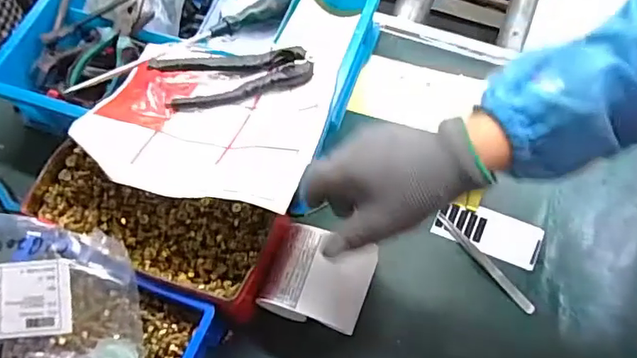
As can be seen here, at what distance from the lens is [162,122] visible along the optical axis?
52.3 cm

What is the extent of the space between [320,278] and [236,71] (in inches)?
9.33

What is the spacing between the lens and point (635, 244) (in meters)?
0.518

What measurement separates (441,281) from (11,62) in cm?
51.2

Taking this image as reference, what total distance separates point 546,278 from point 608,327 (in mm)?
67

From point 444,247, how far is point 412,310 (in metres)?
0.071

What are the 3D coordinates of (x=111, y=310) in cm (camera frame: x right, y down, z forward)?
(-18.7, 11.9, 47.7)

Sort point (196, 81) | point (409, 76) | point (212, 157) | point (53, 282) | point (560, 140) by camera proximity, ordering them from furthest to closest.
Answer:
point (409, 76) → point (196, 81) → point (212, 157) → point (53, 282) → point (560, 140)

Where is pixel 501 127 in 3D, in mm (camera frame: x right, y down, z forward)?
(123, -35, 349)

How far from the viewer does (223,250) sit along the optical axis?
1.656ft

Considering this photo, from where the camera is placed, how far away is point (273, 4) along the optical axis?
61.0 cm

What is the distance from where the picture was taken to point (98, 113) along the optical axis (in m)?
0.524

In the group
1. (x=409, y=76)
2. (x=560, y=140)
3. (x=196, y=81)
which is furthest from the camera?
(x=409, y=76)

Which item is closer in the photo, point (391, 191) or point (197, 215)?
point (391, 191)

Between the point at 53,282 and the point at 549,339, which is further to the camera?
the point at 549,339

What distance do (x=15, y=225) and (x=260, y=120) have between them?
23.4cm

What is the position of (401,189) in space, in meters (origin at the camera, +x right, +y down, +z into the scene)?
(0.057, 0.007, 0.358)

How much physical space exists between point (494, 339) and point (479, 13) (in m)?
0.704

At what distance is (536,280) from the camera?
1.683 ft

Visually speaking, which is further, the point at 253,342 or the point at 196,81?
the point at 196,81

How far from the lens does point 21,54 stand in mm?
576

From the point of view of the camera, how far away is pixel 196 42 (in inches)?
22.80

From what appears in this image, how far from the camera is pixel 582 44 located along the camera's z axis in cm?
35.7
